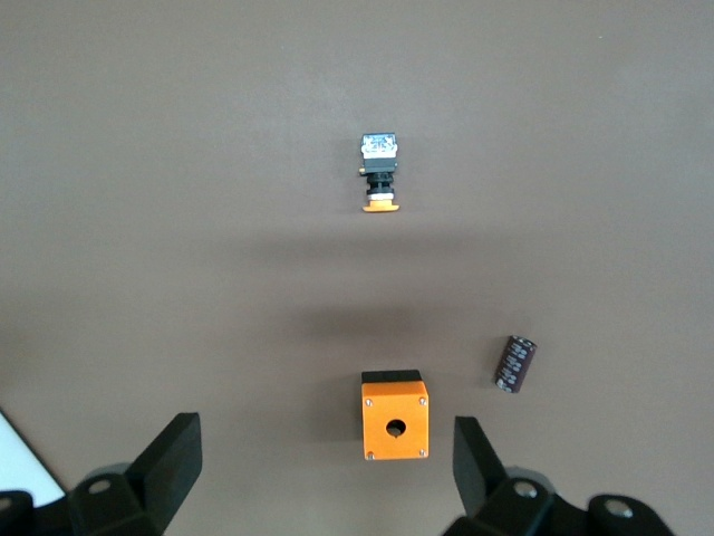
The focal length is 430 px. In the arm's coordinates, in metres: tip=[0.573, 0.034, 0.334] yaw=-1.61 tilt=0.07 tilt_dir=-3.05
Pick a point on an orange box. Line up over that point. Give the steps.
Orange box: pixel (394, 417)
Going straight down, the gripper lands at: (344, 268)
Offset right in the picture ≈ 0.052 m
Offset up in the picture ≈ -0.154 m
Picture right, in the arm's axes = (cos(yaw), sin(yaw)) = (cos(-1.61), sin(-1.61)) = (-0.039, -0.999)
Picture up, in the arm's axes = (-sin(yaw), cos(yaw)) = (0.999, -0.039)
Move = offset right · picture right + offset up · picture up = 0.052 · (-0.039, -0.999) + (-0.154) · (0.999, -0.039) = (-0.156, -0.046) m
Target = tip + move = (0.573, 0.034) + (-0.156, -0.046) = (0.417, -0.012) m
Distance to move = √((-0.156)² + (-0.046)²) = 0.163 m
Lined up before the move (within 0.02 m)? 0.163 ≥ 0.02, so no
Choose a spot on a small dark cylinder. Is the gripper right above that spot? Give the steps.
Small dark cylinder: pixel (517, 363)
Going straight down, the gripper lands at: (344, 268)
Offset right in the picture ≈ 0.198 m
Offset up in the picture ≈ -0.110 m
Picture right, in the arm's axes = (cos(yaw), sin(yaw)) = (cos(-1.61), sin(-1.61)) = (-0.039, -0.999)
Picture up, in the arm's axes = (-sin(yaw), cos(yaw)) = (0.999, -0.039)
Move = offset right · picture right + offset up · picture up = 0.198 · (-0.039, -0.999) + (-0.110) · (0.999, -0.039) = (-0.118, -0.194) m
Target = tip + move = (0.573, 0.034) + (-0.118, -0.194) = (0.455, -0.160) m
Distance to move = √((-0.118)² + (-0.194)²) = 0.227 m
Lined up (within 0.02 m)? 0.227 ≥ 0.02, so no
